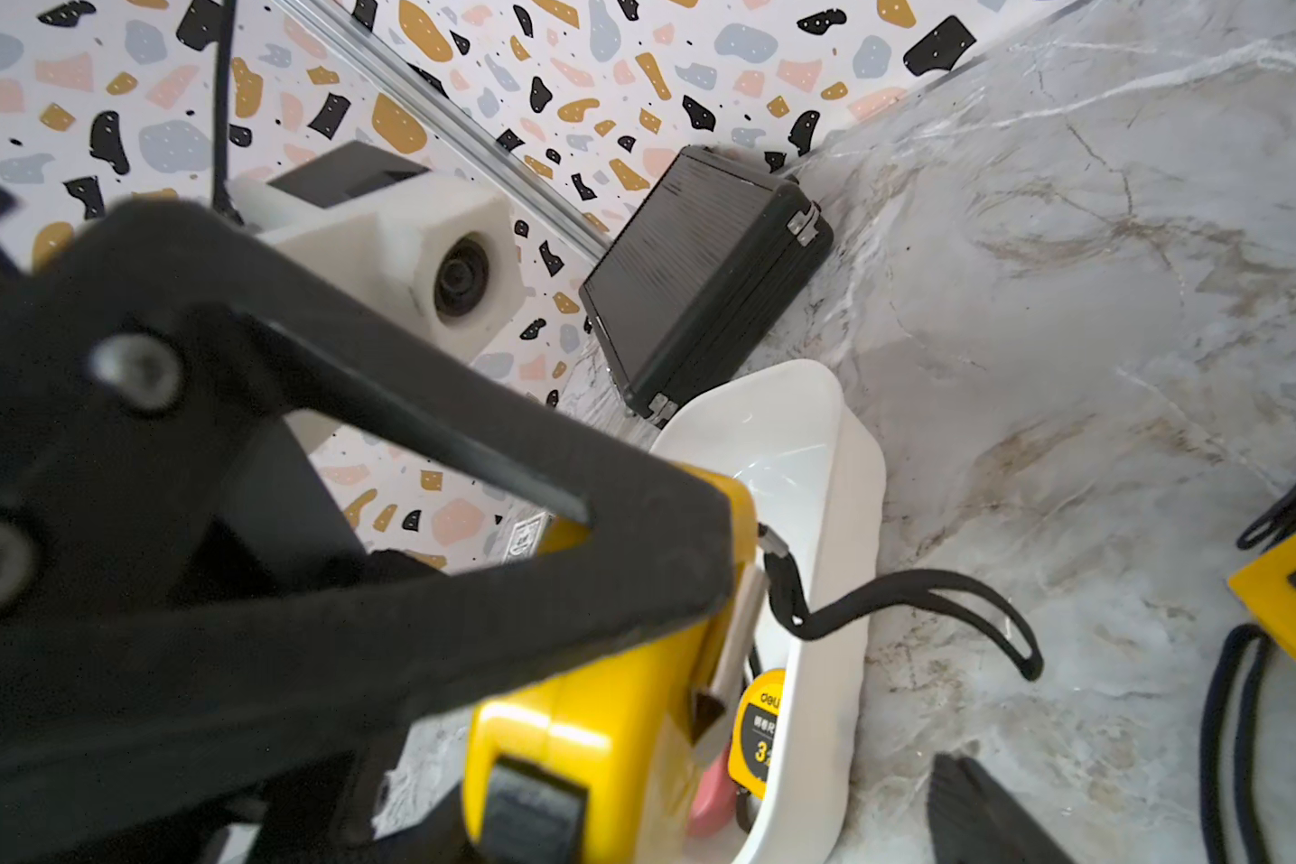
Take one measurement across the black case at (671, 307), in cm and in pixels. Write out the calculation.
True span ≈ 19.6 cm
Edges: (614, 381), (774, 176)
Span in pixels = √((774 - 614)² + (381 - 176)²) = 260 px
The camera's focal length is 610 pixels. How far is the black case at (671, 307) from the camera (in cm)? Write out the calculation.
Depth = focal length × true span / span in pixels = 610 × 19.6 / 260 = 46.0 cm
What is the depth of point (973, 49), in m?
0.498
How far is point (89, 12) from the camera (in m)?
0.575
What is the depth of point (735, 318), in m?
0.476
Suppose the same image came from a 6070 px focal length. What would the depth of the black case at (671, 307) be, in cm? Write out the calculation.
Depth = focal length × true span / span in pixels = 6070 × 19.6 / 260 = 457.6 cm
